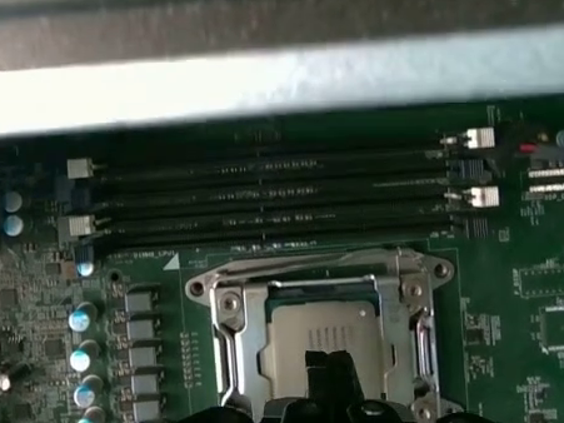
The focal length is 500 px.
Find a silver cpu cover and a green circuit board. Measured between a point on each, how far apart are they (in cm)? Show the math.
Silver cpu cover: pixel (359, 302), depth ≈ 18.3 cm
Green circuit board: pixel (554, 289), depth ≈ 19.0 cm
Gap in the image plane ≈ 7.7 cm
Depth gap = 19.0 − 18.3 = 0.7 cm
Total distance = √(gap in the image plane² + depth gap²) = √(7.7² + 0.7²) = 7.7 cm
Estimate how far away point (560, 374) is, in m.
0.19
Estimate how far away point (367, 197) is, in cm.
18.8
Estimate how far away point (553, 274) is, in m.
0.19
